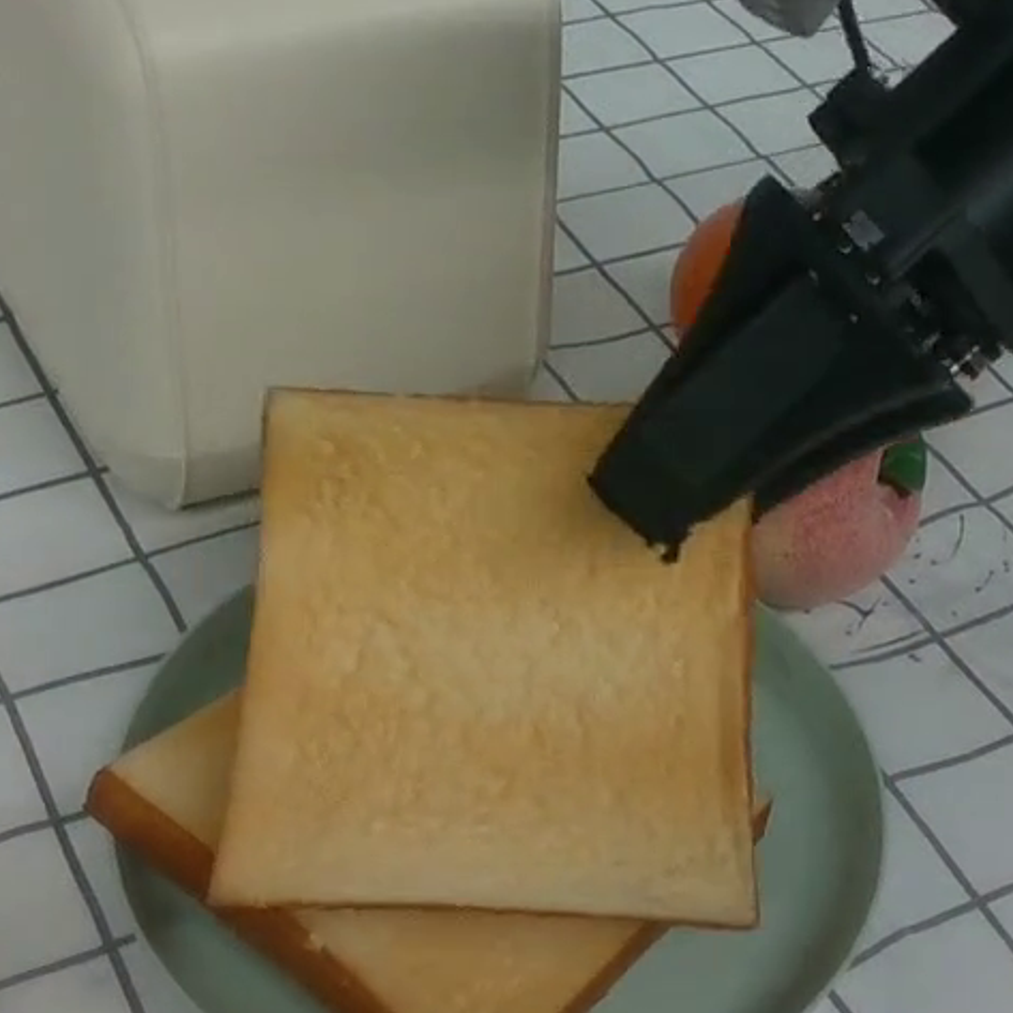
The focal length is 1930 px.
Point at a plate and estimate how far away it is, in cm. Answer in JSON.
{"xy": [718, 990], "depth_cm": 44.1}
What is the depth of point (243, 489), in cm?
54.2
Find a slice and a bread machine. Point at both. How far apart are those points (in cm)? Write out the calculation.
Slice: at (500, 669), depth ≈ 41.8 cm
Bread machine: at (223, 5), depth ≈ 43.9 cm
Offset across the image ≈ 16.2 cm
Depth offset = 43.9 − 41.8 = 2.1 cm
Distance = √(offset across the image² + depth offset²) = √(16.2² + 2.1²) = 16.3 cm
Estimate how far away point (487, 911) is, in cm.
41.3
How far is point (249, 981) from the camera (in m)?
0.419
